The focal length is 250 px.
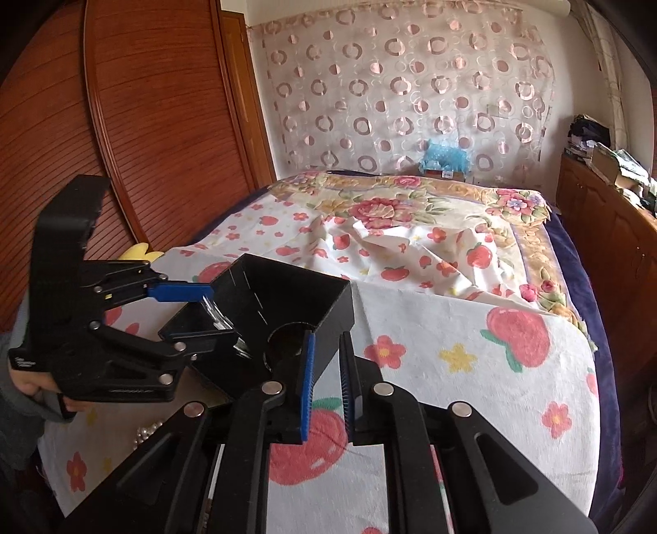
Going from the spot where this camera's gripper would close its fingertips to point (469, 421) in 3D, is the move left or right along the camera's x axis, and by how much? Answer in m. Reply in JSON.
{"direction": "right", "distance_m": 0.042}

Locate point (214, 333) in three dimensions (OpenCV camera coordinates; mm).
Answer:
(-78, 39, 160)

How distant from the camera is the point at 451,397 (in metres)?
0.16

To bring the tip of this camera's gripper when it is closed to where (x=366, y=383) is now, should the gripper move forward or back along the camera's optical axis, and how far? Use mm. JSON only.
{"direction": "back", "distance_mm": 43}

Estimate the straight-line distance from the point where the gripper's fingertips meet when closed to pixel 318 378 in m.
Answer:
0.08

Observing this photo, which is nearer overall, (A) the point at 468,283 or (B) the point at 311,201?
(A) the point at 468,283

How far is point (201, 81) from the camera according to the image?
78.4 centimetres

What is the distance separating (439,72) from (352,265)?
160.9 centimetres

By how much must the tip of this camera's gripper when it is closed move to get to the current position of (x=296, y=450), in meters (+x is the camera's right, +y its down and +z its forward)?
(-0.024, 0.091, 0.024)

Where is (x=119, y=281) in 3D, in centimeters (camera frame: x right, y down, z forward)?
(-16.1, 0.3, 14.7)

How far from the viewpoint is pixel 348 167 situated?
1.97 meters

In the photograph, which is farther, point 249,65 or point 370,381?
point 249,65

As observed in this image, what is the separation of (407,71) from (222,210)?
156.0 cm

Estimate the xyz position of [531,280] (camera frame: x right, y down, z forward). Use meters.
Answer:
(0.607, 0.011, 0.573)

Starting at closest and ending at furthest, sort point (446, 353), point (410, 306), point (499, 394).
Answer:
point (499, 394) → point (446, 353) → point (410, 306)

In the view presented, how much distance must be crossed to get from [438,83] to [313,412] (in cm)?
197.1

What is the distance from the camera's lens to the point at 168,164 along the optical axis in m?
0.80

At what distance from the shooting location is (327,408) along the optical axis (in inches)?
7.02

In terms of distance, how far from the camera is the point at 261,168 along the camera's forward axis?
204.0 centimetres

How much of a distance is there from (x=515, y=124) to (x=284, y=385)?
2.03 metres

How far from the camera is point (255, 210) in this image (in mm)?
1040

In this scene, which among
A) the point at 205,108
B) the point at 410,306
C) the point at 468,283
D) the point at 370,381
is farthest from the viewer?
the point at 205,108

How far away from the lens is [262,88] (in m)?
1.70

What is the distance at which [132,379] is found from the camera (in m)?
0.10

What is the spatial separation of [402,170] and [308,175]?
2.894 feet

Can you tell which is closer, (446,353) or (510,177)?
(446,353)

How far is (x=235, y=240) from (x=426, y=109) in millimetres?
1602
